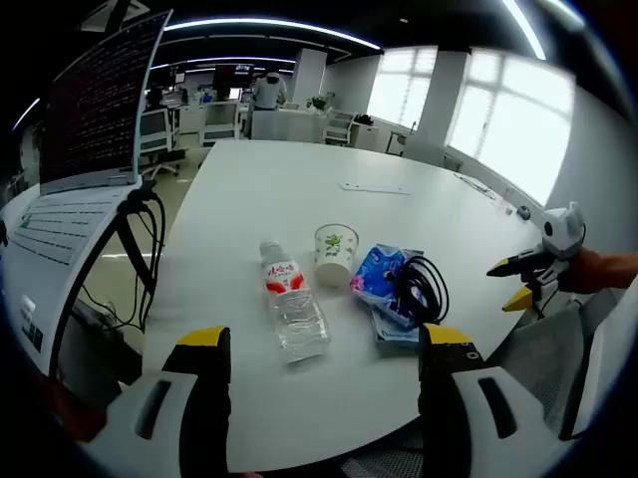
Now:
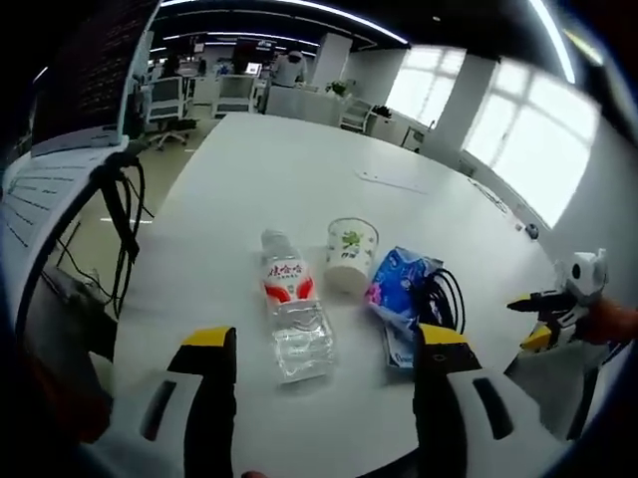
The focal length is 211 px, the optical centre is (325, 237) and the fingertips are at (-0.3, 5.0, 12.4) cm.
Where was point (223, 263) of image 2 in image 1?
[229, 273]
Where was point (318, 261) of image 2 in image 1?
[309, 263]
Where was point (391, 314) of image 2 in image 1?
[374, 298]
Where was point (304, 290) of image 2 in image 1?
[296, 282]
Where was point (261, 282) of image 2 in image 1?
[262, 282]
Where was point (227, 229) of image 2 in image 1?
[229, 246]
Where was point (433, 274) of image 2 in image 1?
[409, 261]
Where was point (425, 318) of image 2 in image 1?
[408, 300]
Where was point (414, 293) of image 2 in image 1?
[393, 279]
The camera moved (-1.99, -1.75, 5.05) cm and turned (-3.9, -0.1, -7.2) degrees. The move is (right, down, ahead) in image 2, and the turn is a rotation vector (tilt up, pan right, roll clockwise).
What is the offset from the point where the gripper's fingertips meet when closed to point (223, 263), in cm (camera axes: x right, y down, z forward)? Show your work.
Same point in image 1: (229, 273)
Lens distortion: small
With the camera's turn undone = (229, 273) rotated by (3.9, 0.1, 7.2) degrees = (227, 246)
Shift in y = 246 - 263 = -17 px
Pixels from centre = 246 - 237 = 9 px
Depth = (focal length * move down - pixels from centre * move ahead) / shift = (211 * (-1.75) - 9 * 5.05) / (-17) = (-369.25 - 45.45) / (-17) = -414.7 / (-17) = 24.4 cm
Right of the camera ≈ -12.9 cm
Down from the camera ≈ 3.3 cm
Offset = (right, down, depth) - fingertips = (-12.9, 3.3, 24.4) - (-0.3, 5.0, 12.4) = (-12.6, -1.7, 12.0) cm
Between the fingers? no
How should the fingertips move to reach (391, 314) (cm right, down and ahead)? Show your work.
Same point in image 1: (374, 298)
Lens distortion: too large to triangulate
Estimated depth ≈ 21.7 cm
Right of the camera ≈ 7.4 cm
Down from the camera ≈ 8.6 cm
Offset = (right, down, depth) - fingertips = (7.4, 8.6, 21.7) - (-0.3, 5.0, 12.4) = (7.7, 3.6, 9.3) cm
Between the fingers? no
